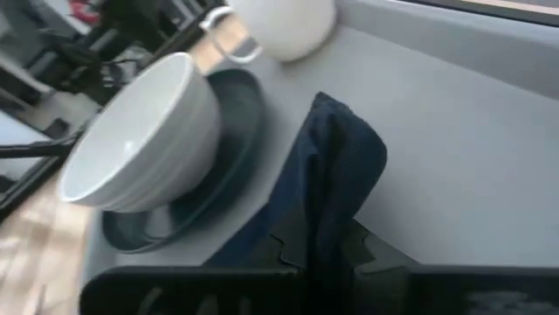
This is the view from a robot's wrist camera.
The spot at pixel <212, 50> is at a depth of 48.6 cm.
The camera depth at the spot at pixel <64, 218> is 42.3 cm.
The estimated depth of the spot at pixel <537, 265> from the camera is 11.2 cm.
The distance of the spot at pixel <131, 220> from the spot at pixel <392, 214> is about 23.6 cm.
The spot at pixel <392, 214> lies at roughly 15.6 cm from the camera.
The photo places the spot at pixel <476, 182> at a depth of 14.2 cm.
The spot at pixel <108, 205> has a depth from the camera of 20.0 cm.
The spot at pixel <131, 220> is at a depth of 27.1 cm.
